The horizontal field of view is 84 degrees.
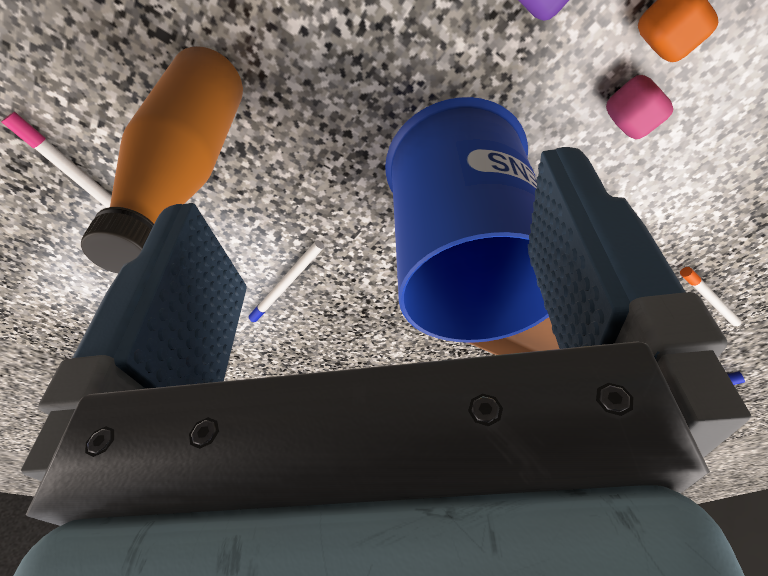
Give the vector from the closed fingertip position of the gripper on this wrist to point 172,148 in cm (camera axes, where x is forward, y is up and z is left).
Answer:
(7.4, 4.8, 9.7)

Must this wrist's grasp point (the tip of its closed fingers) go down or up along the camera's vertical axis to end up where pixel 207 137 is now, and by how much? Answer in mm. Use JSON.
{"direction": "up", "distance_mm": 60}

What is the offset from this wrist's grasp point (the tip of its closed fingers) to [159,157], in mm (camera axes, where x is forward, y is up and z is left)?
(69, 42, 100)

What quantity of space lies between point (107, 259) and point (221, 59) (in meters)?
0.154

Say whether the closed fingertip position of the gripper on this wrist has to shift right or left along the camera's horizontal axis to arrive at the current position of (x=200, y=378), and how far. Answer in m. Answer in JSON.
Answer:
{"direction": "left", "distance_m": 0.045}

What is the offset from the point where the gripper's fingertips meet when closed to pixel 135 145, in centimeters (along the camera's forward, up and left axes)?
(6.9, 4.8, 11.2)

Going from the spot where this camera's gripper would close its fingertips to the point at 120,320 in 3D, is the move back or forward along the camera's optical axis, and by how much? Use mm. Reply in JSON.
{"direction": "back", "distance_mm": 36}

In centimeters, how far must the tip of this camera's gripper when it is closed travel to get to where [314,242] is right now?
26.5

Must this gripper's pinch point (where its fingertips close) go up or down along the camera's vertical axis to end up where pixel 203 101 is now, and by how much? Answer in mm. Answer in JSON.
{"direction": "up", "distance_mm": 83}

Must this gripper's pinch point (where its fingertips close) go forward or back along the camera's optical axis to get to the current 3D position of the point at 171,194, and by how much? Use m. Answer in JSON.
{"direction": "forward", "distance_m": 0.070}

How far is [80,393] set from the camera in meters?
0.082

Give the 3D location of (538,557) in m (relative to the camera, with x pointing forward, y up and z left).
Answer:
(0.049, -0.031, -0.018)

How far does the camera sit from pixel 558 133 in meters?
0.315

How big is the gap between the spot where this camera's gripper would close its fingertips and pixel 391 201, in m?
0.236

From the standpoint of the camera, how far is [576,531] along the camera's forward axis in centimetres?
5.0

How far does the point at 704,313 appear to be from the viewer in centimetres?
7.2

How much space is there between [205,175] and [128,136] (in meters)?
0.037

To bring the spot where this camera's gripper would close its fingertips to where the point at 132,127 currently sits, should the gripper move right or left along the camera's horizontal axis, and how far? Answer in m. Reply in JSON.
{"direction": "left", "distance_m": 0.118}

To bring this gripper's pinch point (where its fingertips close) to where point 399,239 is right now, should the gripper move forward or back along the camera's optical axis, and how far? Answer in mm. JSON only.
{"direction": "forward", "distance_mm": 134}

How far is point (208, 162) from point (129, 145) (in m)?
0.036
